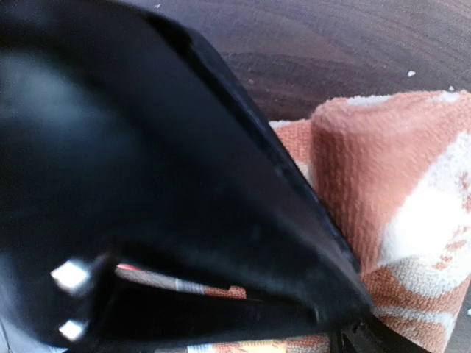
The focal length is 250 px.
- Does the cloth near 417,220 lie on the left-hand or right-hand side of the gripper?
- right
